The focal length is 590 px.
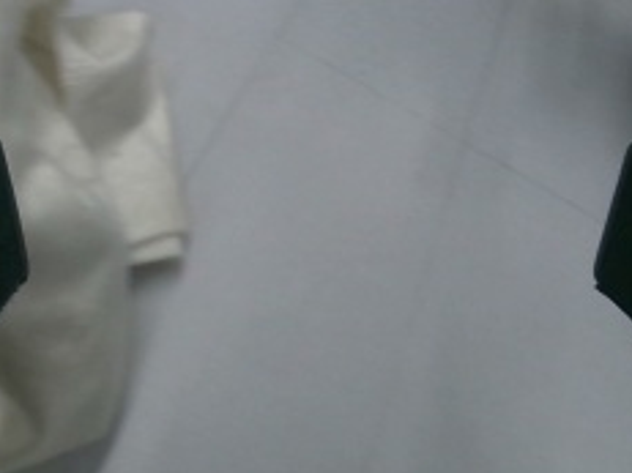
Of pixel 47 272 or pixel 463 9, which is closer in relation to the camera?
pixel 47 272

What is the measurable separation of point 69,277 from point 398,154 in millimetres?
157

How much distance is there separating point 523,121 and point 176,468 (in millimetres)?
214

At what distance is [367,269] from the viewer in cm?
21.3

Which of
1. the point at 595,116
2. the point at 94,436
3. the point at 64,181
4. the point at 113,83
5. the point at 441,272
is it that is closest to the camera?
the point at 64,181

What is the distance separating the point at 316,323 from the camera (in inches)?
7.70

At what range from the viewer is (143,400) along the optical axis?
6.48 inches

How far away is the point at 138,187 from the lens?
6.97 inches

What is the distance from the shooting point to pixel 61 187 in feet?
0.344

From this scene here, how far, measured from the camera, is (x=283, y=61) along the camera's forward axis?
24.1 centimetres

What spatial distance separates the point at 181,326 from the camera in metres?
0.178

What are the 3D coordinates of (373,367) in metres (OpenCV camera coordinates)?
(0.018, 0.043, 0.197)

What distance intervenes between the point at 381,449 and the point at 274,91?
0.448ft

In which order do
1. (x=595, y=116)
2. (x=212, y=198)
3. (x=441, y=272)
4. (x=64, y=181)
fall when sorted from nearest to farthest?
(x=64, y=181)
(x=212, y=198)
(x=441, y=272)
(x=595, y=116)

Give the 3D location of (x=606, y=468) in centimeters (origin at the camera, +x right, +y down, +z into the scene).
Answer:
(9.8, 7.9, 21.3)

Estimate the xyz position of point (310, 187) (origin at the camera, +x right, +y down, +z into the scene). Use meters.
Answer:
(-0.003, -0.018, 0.219)

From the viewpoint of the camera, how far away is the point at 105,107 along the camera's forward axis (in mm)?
182

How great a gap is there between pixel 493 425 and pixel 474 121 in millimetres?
131

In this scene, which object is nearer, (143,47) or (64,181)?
(64,181)

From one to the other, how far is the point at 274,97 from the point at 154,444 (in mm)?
135

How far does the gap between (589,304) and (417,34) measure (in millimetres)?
141

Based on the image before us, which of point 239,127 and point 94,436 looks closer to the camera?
point 94,436

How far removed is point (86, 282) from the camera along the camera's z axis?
0.119 meters
